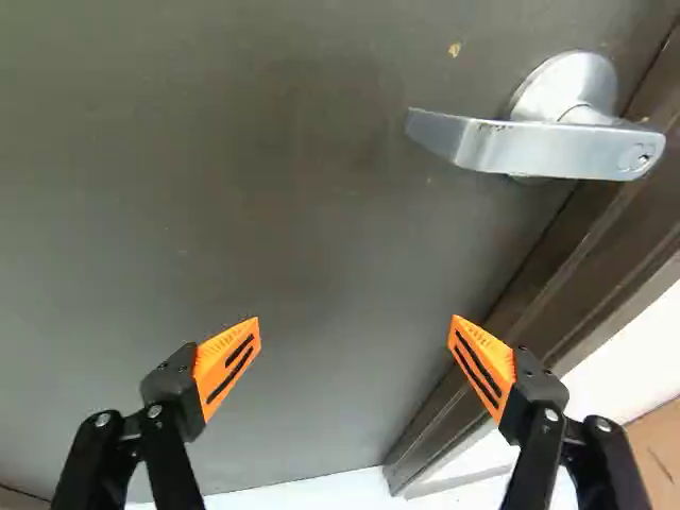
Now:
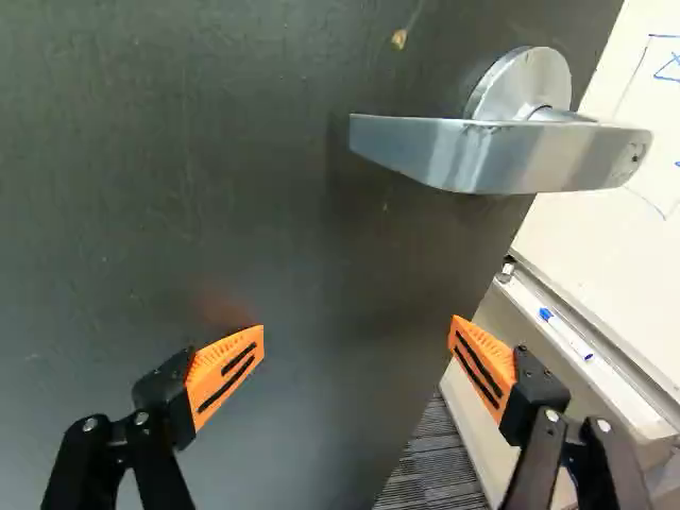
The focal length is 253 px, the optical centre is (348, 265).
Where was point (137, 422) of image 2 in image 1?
on the gripper
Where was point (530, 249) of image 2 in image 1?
hidden
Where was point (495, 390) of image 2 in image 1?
on the gripper
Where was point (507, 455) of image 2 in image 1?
hidden
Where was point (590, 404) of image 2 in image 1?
hidden
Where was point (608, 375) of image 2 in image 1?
hidden
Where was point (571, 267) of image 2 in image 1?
hidden
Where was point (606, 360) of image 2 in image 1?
hidden
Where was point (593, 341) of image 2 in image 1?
hidden
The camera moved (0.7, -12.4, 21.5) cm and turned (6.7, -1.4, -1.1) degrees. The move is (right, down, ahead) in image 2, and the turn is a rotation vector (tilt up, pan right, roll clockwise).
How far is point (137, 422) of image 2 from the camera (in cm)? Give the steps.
In image 1: it moves with the camera, so can't triangulate
Depth ≈ 9.4 cm
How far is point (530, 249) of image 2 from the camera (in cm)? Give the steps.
In image 1: hidden, so can't triangulate
Depth ≈ 59.9 cm
